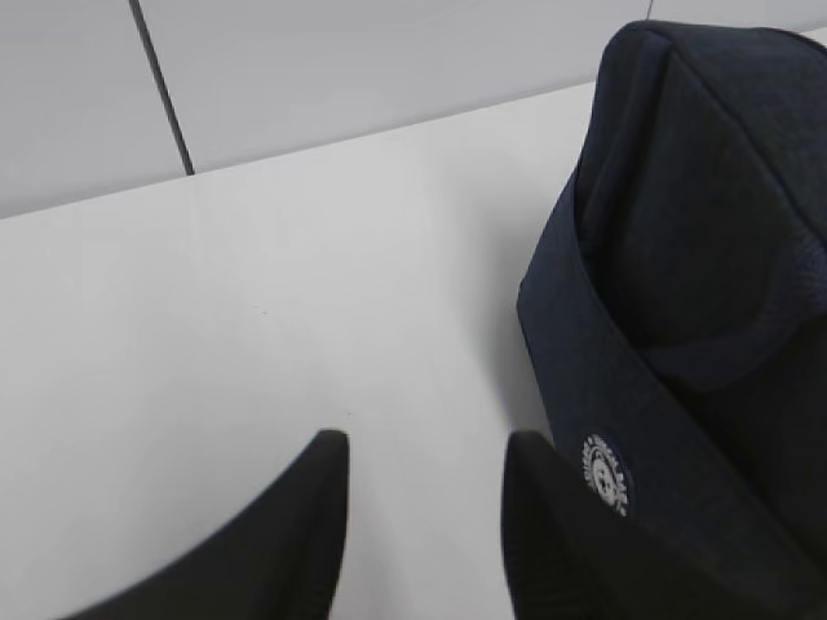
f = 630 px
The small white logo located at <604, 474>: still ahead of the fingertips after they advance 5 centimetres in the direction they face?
Yes
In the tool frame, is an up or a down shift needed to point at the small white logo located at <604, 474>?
Down
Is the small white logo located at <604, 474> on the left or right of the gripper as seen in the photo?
right
